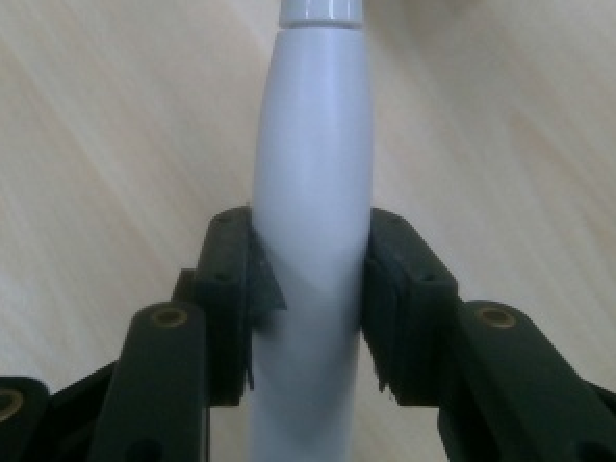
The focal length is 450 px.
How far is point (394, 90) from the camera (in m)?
0.181
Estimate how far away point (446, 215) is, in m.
0.179
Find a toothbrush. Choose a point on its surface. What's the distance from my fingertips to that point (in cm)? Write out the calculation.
Where the fingertips would meet: at (297, 238), depth ~ 11.2 cm
Toothbrush: at (313, 180), depth ~ 8.4 cm
Forward = object depth - fingertip depth = 8.4 - 11.2 = -2.8 cm
Right of the fingertips ~ 0.1 cm
Down from the fingertips ~ -1.2 cm
Total distance = sqrt(forward**2 + right**2 + down**2) = sqrt((-2.8)**2 + 0.1**2 + (-1.2)**2) = 3.0 cm
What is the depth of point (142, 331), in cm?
6.5
